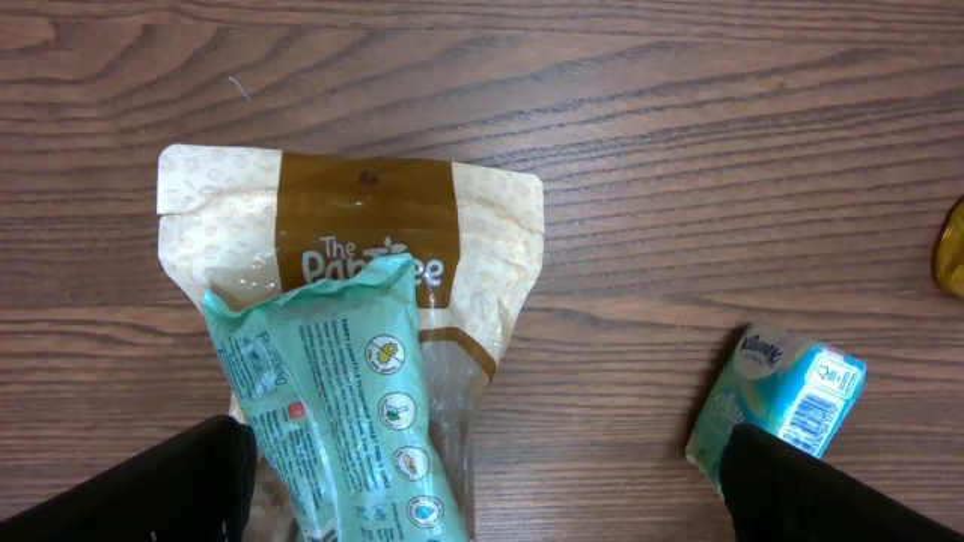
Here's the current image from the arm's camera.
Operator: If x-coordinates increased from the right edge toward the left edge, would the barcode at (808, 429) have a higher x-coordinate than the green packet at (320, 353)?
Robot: no
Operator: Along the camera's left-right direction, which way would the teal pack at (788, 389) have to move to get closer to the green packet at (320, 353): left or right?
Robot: left
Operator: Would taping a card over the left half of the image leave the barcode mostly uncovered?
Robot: yes
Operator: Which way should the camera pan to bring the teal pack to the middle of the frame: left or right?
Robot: right
